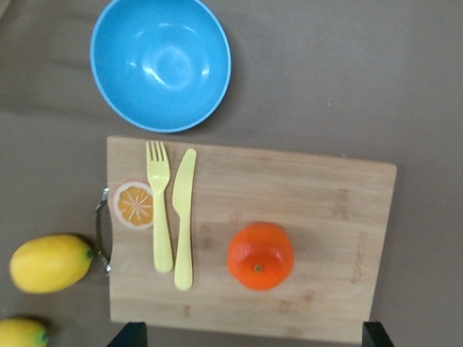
how much to move the arm left or right and up or down so it lines up with the cutting board near (330, 201)
[1] right by 7.1 cm, up by 2.8 cm
[2] right by 7.1 cm, down by 2.8 cm
[3] left by 7.1 cm, up by 2.8 cm
[4] left by 7.1 cm, down by 2.8 cm
Answer:
1
Measure how far the orange near (260, 254) is from the gripper's fingertips.
[1] 11.6 cm
[2] 21.9 cm
Answer:
2
How far must I translate sideways so my jaws align with the yellow knife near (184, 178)?
[1] right by 9.8 cm
[2] left by 9.8 cm
Answer:
2
